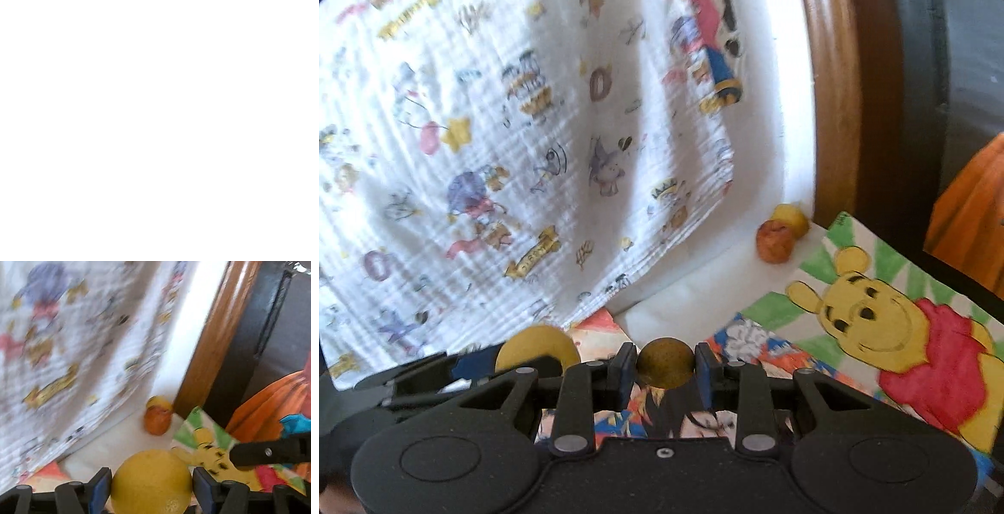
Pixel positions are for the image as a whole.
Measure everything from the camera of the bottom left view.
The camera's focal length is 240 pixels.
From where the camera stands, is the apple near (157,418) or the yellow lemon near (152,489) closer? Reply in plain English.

Should be the yellow lemon.

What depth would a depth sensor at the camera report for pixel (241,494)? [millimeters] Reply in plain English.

That's 85 mm.

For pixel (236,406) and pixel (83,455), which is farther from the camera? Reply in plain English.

Pixel (236,406), by depth.

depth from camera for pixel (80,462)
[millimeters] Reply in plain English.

Depth: 353 mm.

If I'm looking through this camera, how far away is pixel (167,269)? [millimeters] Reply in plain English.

Approximately 343 mm.

